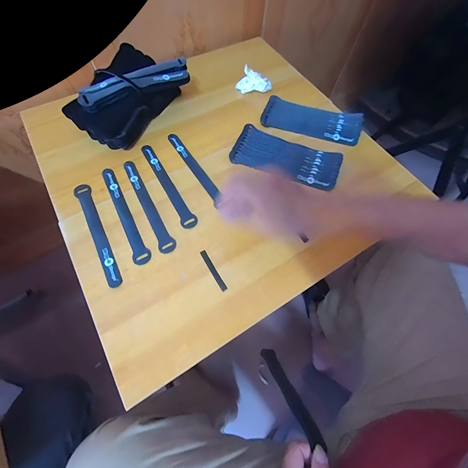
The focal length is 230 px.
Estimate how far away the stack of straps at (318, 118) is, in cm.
49.3
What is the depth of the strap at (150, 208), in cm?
40.1
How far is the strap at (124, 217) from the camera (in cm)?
39.5
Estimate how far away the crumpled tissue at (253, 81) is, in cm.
52.2
